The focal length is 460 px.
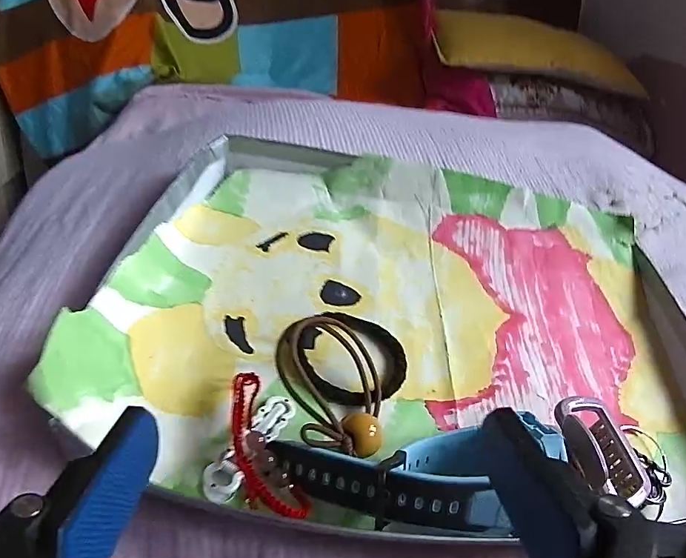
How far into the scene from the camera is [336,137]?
393mm

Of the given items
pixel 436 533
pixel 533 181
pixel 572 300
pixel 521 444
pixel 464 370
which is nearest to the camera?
pixel 521 444

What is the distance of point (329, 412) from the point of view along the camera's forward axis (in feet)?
0.624

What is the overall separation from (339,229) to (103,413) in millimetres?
190

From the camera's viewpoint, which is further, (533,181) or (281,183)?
(533,181)

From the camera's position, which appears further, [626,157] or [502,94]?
[502,94]

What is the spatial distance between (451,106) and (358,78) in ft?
0.998

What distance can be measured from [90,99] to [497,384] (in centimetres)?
112.9

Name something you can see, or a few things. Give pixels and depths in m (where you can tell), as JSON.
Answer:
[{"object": "dark bangle", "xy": [392, 356]}, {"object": "tray", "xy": [209, 167], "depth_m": 0.293}, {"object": "painted paper liner", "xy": [550, 293], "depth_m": 0.293}]

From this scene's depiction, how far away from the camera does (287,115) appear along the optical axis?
420 mm

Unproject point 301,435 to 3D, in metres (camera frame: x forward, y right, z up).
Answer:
(0.165, -0.015, -0.059)

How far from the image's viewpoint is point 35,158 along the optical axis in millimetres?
1066

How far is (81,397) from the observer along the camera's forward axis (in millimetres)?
142

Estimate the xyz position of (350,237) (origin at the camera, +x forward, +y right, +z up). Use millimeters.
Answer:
(293, 5, 27)

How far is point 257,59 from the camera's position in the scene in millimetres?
1183

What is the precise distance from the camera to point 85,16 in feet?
2.850

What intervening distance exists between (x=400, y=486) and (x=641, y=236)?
36.7 cm

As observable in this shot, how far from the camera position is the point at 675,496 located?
0.180 meters
